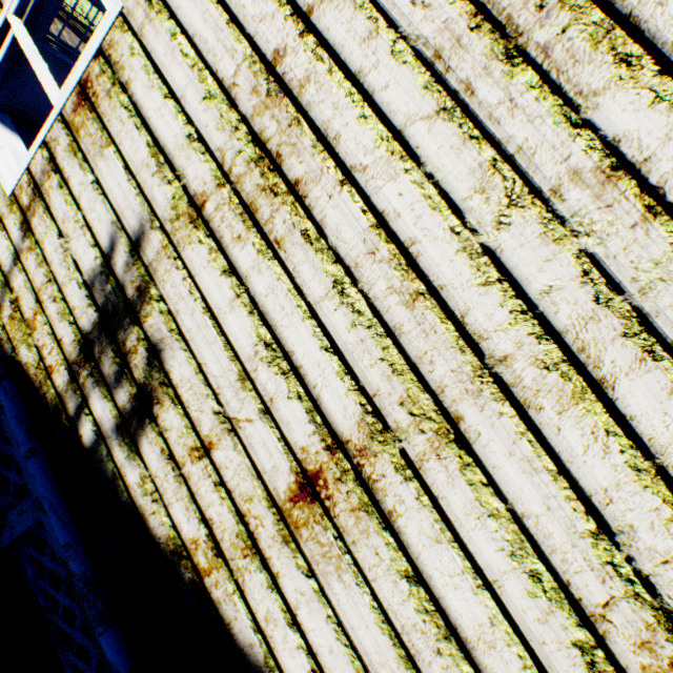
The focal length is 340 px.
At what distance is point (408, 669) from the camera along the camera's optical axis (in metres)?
1.51

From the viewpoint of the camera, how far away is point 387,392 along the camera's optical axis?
1487mm

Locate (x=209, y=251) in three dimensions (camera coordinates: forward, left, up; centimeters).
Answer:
(183, 69, 46)

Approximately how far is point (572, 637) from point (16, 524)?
12.4 feet

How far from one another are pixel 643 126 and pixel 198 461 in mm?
2436

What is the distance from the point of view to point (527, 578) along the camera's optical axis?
1.31 m

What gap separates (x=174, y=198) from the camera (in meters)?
1.91

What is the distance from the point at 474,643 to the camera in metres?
1.40

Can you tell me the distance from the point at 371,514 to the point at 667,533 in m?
1.05

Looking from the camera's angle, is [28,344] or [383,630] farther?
[28,344]

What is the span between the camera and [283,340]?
168cm

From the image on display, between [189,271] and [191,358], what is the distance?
0.49 metres

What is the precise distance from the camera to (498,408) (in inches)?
51.9

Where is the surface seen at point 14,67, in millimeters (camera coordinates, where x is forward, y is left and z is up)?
(2695, 2582, 2152)

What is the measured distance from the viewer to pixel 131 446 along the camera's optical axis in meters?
2.15

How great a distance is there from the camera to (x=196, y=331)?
1895 millimetres

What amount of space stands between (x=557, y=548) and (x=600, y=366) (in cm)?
70

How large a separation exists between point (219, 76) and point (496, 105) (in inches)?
54.8

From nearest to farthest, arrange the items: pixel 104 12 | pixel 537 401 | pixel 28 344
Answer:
pixel 537 401 → pixel 28 344 → pixel 104 12

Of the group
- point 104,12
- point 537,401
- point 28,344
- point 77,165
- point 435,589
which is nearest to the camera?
point 537,401

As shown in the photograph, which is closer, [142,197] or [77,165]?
[142,197]

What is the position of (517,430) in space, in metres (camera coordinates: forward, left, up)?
(1.30, -0.70, -0.36)

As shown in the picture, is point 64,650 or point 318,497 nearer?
point 318,497
